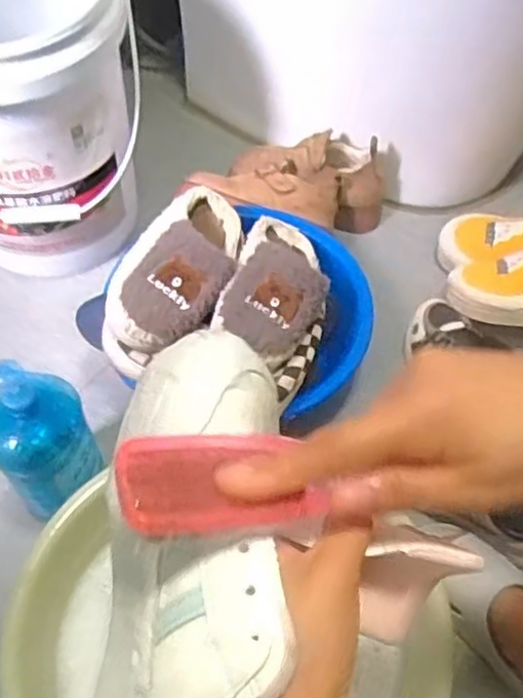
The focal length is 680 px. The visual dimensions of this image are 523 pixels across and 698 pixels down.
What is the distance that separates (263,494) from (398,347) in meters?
0.780

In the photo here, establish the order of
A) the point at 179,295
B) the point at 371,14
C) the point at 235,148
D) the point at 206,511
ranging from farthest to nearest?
1. the point at 235,148
2. the point at 371,14
3. the point at 179,295
4. the point at 206,511

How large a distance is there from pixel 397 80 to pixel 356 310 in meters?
0.364

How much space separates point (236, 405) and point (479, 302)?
0.668m

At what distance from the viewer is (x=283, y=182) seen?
992 millimetres

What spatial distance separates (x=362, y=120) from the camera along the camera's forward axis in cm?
110.2

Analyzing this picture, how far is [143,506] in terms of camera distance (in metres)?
0.243

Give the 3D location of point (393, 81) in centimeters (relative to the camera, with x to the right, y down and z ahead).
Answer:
(18.7, -36.9, 103.5)

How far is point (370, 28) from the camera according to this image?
0.978 meters

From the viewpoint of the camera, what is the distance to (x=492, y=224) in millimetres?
1010

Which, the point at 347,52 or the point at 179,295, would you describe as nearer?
the point at 179,295

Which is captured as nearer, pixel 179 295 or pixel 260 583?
pixel 260 583

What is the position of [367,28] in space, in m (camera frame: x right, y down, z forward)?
(0.141, -0.415, 0.979)

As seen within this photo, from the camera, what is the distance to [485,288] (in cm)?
91.0

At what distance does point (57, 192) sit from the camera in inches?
35.67

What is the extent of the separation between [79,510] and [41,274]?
0.472 m

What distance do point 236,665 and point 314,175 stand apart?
2.797 ft

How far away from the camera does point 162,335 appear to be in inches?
30.67

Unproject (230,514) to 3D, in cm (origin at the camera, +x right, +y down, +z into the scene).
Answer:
(-1.2, 6.4, 25.2)

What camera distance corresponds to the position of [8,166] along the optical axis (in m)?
0.869

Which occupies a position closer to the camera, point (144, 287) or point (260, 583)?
point (260, 583)

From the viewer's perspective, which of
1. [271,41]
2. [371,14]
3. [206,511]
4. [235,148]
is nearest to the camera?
[206,511]

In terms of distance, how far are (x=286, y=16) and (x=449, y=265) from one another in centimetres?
41.1
